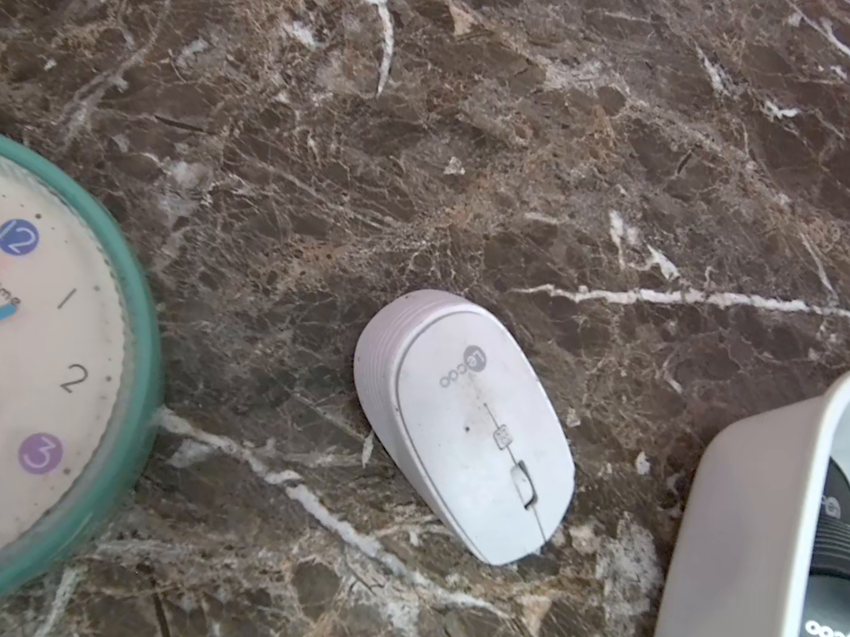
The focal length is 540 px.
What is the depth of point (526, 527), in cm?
19.3
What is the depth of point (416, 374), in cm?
18.0
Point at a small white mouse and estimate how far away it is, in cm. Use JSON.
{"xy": [458, 410], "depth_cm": 18.1}
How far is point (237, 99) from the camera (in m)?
0.22
